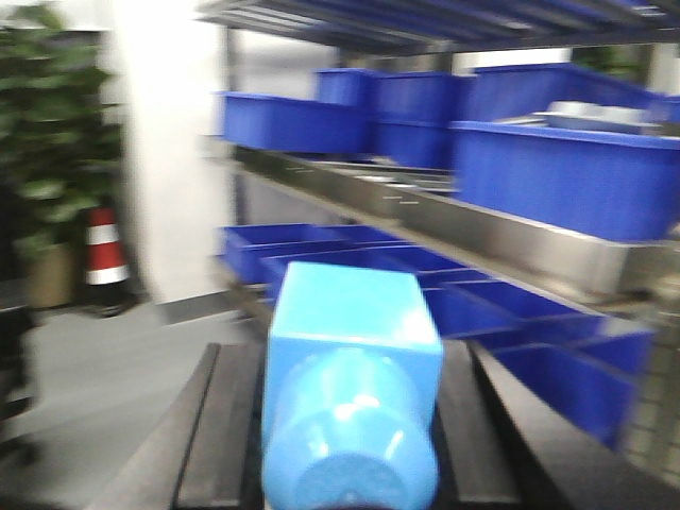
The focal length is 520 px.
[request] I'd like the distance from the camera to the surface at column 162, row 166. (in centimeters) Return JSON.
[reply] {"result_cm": 262.2}
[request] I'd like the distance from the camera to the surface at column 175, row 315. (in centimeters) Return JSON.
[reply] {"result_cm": 284.8}
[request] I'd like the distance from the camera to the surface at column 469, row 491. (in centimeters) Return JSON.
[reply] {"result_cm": 7.9}
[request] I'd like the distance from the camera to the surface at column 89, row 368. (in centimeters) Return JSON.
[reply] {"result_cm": 242.6}
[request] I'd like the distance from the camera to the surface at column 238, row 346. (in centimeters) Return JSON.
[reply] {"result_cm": 11.5}
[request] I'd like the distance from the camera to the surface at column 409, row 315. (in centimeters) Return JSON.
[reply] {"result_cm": 10.1}
